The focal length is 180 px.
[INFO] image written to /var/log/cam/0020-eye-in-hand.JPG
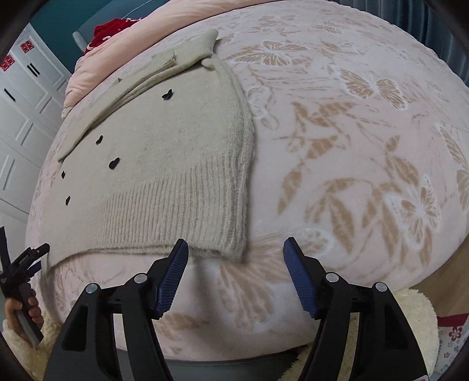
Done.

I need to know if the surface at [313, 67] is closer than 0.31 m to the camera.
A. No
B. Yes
B. Yes
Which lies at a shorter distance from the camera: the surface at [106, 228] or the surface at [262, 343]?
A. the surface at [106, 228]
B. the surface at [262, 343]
B. the surface at [262, 343]
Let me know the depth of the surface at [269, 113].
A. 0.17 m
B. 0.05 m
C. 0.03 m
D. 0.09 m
A. 0.17 m
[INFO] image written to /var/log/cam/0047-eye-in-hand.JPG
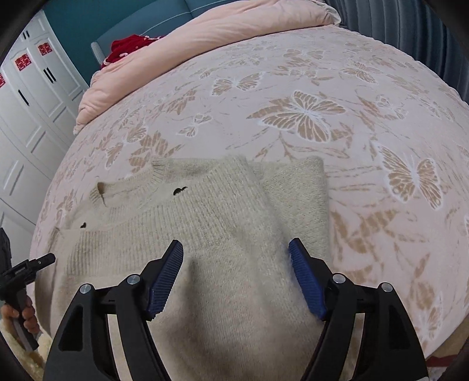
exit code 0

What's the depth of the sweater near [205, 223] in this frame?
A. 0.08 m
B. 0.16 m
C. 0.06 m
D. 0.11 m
B. 0.16 m
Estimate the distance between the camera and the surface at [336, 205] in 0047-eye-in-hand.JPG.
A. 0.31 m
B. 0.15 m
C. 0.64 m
B. 0.15 m
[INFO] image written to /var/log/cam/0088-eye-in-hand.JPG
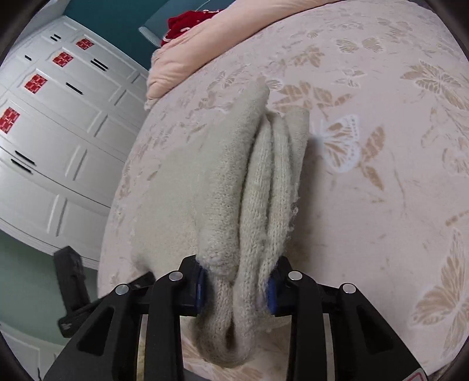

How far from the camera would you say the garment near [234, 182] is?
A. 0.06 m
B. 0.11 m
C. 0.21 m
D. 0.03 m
B. 0.11 m
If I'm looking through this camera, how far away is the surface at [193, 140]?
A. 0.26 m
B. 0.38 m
B. 0.38 m
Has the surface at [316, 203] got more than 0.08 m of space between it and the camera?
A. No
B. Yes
B. Yes
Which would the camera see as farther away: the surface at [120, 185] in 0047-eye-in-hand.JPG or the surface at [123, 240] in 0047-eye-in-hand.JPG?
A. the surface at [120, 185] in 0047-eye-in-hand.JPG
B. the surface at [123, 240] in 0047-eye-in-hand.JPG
A. the surface at [120, 185] in 0047-eye-in-hand.JPG
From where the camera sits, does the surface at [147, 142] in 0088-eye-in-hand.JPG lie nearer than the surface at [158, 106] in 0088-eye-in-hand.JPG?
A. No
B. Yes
B. Yes
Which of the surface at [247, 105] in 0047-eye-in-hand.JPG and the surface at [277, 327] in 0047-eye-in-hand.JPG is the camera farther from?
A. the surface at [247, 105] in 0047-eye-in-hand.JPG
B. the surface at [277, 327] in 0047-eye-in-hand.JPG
A. the surface at [247, 105] in 0047-eye-in-hand.JPG
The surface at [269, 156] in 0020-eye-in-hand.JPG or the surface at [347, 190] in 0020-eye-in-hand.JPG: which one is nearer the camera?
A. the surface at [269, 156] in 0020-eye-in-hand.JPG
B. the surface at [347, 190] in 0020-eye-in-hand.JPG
B. the surface at [347, 190] in 0020-eye-in-hand.JPG
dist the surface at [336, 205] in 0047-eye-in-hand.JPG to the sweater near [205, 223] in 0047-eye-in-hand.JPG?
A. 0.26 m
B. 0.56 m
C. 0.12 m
C. 0.12 m
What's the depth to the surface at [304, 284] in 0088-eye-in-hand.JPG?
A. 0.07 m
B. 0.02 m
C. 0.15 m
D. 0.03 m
A. 0.07 m
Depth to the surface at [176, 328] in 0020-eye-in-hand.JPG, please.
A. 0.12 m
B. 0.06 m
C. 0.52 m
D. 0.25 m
A. 0.12 m
